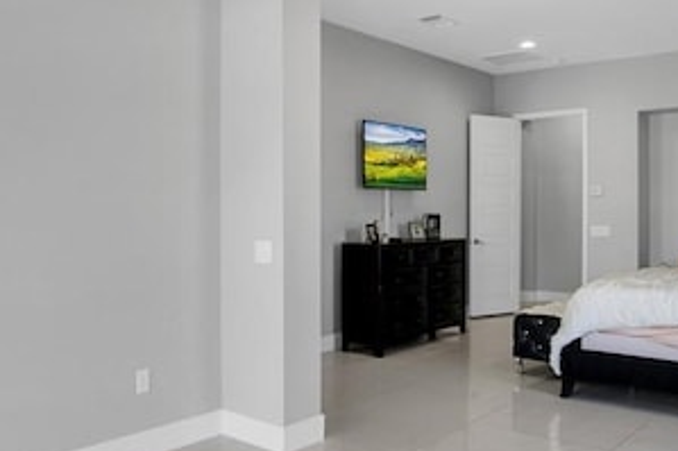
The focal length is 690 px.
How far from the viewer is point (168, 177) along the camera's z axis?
11.4 feet

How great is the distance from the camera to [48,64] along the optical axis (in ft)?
9.60

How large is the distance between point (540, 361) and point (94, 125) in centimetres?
380

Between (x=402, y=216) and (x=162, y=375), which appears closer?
(x=162, y=375)

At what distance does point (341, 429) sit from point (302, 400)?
1.35 feet

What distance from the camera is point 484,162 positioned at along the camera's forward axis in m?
7.86

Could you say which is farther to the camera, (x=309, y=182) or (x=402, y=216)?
(x=402, y=216)

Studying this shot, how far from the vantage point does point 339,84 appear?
6.09 meters

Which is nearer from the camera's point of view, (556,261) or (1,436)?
(1,436)

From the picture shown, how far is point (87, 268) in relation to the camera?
10.2 feet

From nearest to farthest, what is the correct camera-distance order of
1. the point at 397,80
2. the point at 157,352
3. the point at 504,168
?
the point at 157,352, the point at 397,80, the point at 504,168

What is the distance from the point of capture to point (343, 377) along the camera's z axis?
5090 mm

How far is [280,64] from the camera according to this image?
3460 mm

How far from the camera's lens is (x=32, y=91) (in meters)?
2.87

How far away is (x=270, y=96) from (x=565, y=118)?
635cm

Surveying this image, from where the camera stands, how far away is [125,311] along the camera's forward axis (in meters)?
3.28

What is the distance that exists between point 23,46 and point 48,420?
1.65 metres

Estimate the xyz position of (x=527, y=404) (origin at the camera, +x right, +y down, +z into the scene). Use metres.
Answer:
(1.17, 1.13, 4.54)

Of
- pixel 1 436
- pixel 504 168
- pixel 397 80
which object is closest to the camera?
pixel 1 436

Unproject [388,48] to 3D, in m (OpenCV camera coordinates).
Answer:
(0.46, -1.71, 6.66)

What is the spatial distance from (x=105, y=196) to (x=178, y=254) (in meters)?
0.53

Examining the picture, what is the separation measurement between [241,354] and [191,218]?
0.78 m

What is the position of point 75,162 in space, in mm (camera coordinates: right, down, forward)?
(-1218, -293, 3050)
